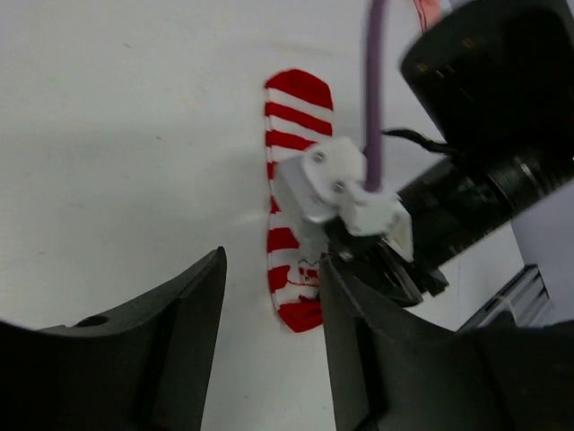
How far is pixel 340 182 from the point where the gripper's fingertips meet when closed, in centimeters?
4.6

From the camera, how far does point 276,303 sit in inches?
11.40

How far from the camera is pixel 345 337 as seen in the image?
0.289ft

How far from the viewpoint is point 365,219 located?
0.14m

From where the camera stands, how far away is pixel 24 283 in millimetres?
196

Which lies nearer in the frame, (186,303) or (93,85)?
(186,303)

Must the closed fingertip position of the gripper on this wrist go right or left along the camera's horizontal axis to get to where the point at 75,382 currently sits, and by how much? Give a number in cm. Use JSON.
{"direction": "left", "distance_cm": 2.4}

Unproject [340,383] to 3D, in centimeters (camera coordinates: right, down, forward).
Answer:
(1.5, 4.5, 9.6)

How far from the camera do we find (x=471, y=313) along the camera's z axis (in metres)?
0.48

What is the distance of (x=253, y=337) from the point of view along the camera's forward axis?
27.4cm

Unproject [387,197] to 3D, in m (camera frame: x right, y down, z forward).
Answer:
(0.043, -0.008, 0.147)

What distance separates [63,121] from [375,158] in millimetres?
204

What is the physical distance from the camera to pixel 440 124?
192 millimetres

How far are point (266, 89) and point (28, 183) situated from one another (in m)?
0.22

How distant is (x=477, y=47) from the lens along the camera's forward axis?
0.15 meters

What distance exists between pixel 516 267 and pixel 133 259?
2.080 feet

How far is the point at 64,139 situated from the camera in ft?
0.74

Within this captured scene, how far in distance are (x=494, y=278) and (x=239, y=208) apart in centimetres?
45.9

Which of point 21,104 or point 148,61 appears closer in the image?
point 21,104

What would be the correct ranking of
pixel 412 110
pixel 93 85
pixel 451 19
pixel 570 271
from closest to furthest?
pixel 451 19
pixel 93 85
pixel 412 110
pixel 570 271

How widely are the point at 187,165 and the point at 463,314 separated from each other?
0.41 meters

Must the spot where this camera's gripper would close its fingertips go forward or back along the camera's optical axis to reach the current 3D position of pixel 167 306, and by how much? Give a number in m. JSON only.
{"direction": "back", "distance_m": 0.063}

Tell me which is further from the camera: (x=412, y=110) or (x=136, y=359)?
(x=412, y=110)

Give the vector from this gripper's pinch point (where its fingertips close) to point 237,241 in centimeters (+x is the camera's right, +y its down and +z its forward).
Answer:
(-3.3, 0.1, 13.6)

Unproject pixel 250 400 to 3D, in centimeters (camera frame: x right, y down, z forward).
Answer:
(-2.6, 13.6, 26.1)

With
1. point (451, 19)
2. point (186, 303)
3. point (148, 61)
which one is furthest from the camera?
point (148, 61)
